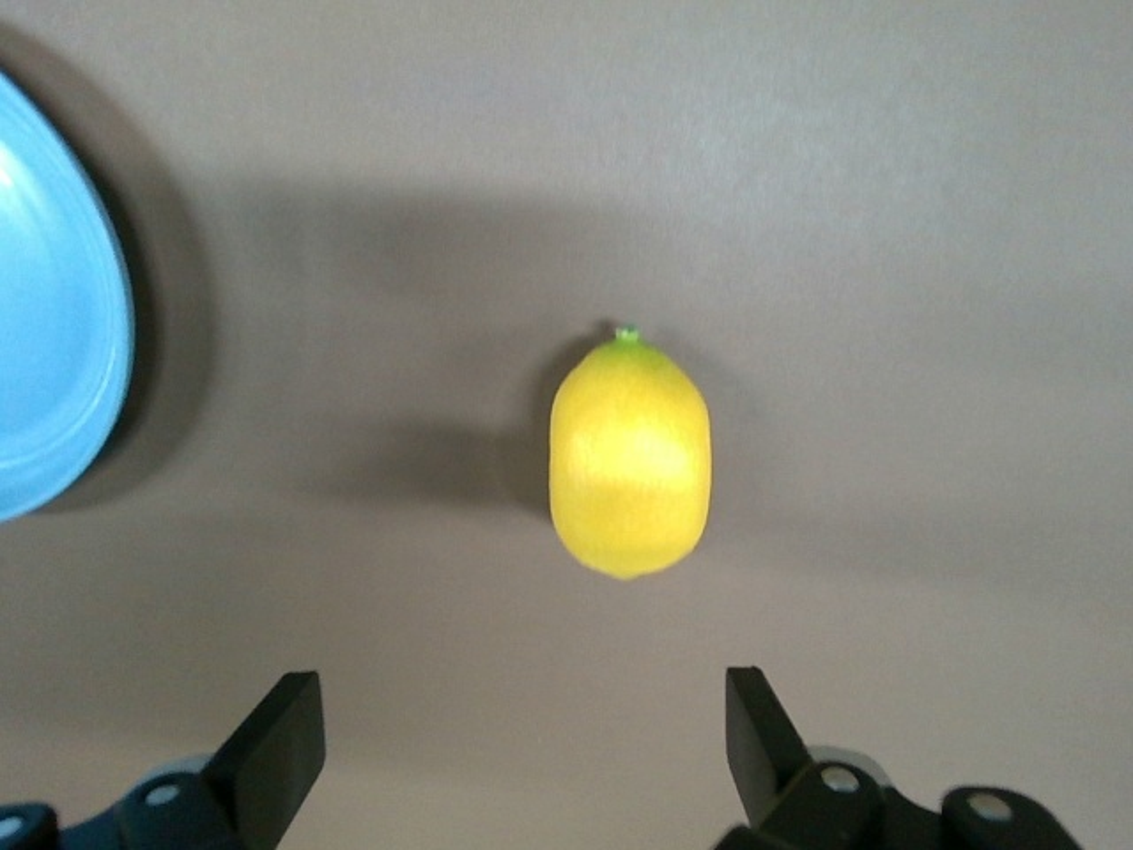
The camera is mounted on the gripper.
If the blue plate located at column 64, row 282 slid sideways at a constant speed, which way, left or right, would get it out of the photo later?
right
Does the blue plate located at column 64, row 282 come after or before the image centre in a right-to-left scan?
after
